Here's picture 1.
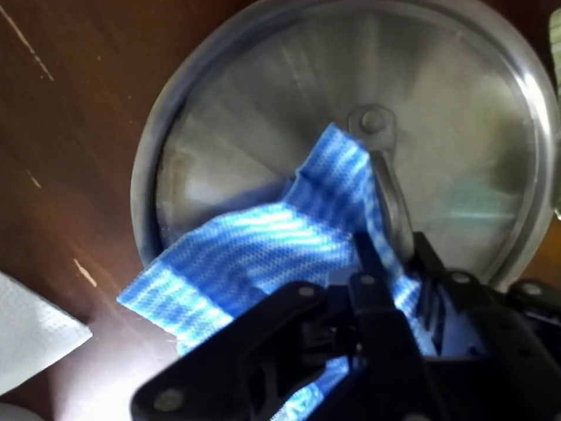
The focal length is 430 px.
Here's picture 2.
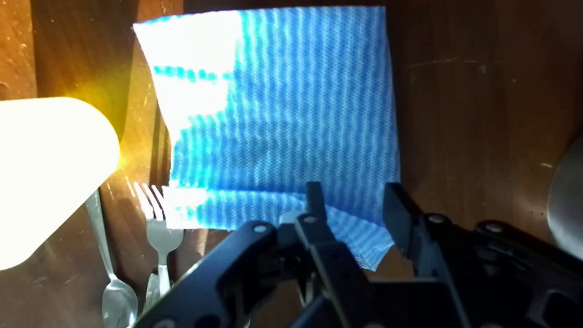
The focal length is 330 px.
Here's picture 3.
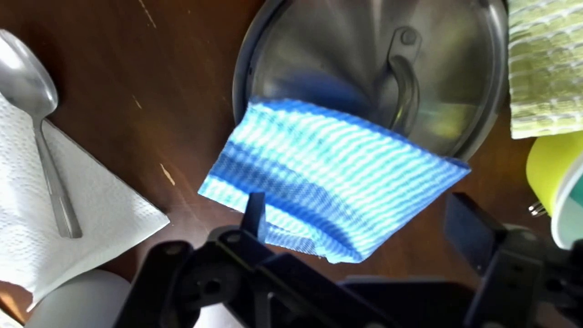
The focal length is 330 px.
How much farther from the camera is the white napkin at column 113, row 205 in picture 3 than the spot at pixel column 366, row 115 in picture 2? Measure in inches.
2.7
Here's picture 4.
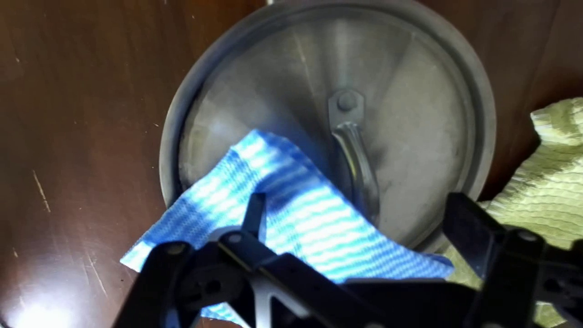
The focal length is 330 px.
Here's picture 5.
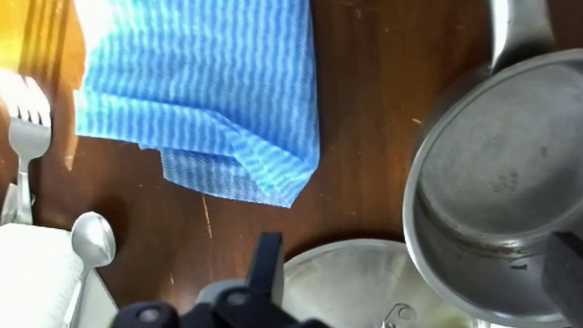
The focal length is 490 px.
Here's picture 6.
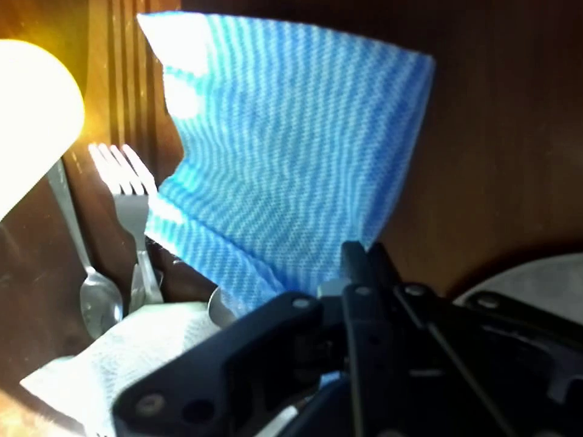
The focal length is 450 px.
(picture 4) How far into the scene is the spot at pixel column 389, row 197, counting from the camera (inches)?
7.8
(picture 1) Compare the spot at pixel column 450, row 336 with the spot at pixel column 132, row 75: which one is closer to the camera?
spot at pixel column 450, row 336
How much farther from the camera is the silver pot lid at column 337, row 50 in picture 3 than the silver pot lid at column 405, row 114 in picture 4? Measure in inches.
1.3
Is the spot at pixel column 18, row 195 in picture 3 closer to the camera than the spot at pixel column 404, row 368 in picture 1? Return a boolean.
false
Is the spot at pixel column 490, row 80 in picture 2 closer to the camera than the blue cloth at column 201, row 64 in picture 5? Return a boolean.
true
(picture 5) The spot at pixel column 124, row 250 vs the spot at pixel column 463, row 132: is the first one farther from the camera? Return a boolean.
true
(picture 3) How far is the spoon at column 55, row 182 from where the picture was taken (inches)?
9.5
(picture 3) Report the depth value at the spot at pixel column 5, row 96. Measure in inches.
8.1
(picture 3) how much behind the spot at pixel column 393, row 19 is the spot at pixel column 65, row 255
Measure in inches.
2.8
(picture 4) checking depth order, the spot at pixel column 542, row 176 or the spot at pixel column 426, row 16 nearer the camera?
spot at pixel column 426, row 16
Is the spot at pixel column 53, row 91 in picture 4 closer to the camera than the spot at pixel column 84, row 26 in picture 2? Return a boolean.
false
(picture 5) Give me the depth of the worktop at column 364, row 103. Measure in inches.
12.3
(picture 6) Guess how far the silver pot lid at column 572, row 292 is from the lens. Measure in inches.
10.6
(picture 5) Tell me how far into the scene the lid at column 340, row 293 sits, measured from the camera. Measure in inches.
14.1
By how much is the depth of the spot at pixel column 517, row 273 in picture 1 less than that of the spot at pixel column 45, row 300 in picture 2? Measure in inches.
2.2
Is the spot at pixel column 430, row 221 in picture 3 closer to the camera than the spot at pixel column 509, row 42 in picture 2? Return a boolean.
false
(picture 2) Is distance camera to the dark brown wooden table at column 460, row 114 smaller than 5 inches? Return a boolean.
false
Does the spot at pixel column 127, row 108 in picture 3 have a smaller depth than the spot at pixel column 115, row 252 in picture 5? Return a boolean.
true
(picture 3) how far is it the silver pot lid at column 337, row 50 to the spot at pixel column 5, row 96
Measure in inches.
8.2
